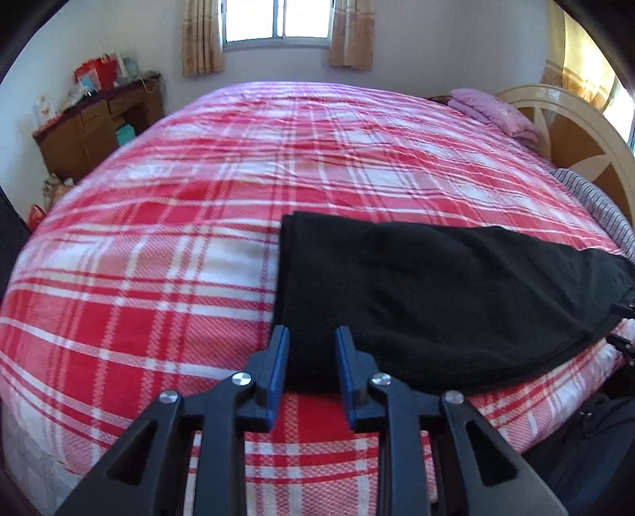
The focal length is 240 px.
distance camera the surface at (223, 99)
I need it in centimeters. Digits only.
61.2
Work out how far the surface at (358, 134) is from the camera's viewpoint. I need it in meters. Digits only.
0.407
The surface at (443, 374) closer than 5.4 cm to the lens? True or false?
False
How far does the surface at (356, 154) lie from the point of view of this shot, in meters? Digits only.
0.336
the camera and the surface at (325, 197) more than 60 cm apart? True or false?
False
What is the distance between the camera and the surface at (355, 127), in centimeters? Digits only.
43.6
